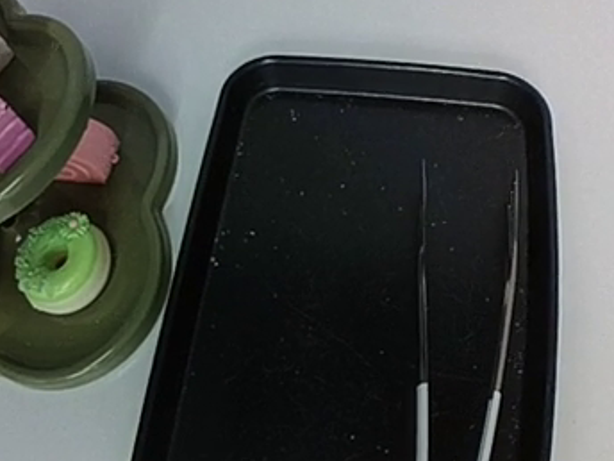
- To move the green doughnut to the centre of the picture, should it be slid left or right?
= right
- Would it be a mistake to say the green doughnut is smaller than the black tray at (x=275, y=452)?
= no
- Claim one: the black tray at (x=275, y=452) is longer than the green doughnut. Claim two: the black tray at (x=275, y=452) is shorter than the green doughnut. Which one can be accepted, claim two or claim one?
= claim one
